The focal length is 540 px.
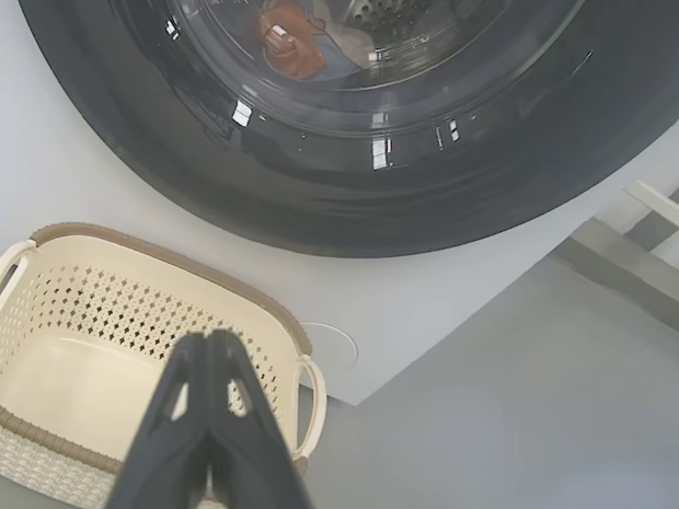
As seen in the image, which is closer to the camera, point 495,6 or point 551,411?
point 495,6

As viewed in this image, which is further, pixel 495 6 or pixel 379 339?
pixel 379 339

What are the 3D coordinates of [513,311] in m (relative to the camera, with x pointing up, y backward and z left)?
(-0.110, -1.117, -0.327)

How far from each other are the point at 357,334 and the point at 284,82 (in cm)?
26.8

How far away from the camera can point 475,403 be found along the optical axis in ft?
2.762

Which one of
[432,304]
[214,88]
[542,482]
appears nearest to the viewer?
[214,88]

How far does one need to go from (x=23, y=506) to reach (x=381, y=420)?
431mm

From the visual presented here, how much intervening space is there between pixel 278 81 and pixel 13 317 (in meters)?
0.298

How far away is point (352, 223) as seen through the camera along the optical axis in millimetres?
423

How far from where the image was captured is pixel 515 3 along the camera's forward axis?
38.3cm

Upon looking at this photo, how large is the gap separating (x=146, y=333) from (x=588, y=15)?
1.471ft

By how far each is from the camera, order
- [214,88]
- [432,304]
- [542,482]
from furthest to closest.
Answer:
1. [542,482]
2. [432,304]
3. [214,88]

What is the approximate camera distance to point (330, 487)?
0.576 meters

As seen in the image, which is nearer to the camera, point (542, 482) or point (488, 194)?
point (488, 194)

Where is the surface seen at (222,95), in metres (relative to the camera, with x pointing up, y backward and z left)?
(0.119, -0.388, 0.085)

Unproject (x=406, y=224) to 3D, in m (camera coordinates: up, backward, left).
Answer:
(0.022, -0.427, -0.050)

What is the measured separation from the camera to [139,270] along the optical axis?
0.477 m

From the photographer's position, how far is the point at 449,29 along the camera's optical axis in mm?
403

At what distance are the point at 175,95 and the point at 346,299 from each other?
0.851ft

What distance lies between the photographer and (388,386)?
2.432 ft

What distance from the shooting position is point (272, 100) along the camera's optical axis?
1.357ft

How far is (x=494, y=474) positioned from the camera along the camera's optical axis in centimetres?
75.6

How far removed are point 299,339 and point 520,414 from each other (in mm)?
523
